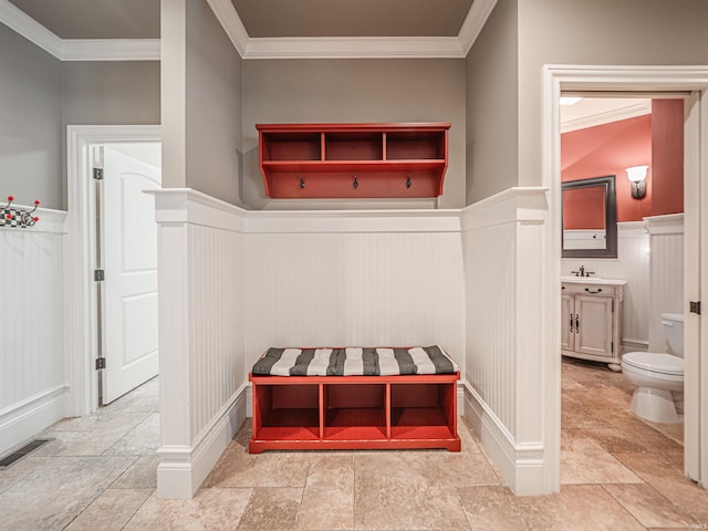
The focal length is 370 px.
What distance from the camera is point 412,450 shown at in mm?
2133

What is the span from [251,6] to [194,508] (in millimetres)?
2686

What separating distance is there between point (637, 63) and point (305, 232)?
6.65ft

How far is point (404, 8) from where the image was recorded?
2193 millimetres

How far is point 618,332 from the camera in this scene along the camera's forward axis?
345cm

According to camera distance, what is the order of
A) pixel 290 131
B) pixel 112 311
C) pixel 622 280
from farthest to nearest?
pixel 622 280
pixel 112 311
pixel 290 131

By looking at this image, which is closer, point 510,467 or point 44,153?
point 510,467

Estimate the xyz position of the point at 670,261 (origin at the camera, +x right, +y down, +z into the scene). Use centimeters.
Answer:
(255, -3, 294)

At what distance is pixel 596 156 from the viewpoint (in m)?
4.03

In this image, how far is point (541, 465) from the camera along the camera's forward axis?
1.76m

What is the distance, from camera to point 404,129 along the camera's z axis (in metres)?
2.37

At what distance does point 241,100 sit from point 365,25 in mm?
969

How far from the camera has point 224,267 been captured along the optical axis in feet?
7.22

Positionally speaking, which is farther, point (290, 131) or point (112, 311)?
point (112, 311)

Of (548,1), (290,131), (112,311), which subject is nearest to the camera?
(548,1)

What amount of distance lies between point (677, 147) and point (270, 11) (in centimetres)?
330

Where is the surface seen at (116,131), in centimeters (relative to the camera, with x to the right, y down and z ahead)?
(-167, -94, 257)

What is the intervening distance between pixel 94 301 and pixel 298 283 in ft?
4.98

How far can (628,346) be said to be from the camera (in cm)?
381

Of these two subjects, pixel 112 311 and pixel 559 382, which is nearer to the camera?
pixel 559 382

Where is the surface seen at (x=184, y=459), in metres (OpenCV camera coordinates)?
(-0.81, 0.92, 1.74)

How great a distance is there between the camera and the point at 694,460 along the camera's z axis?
182cm

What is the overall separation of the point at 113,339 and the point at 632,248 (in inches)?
192
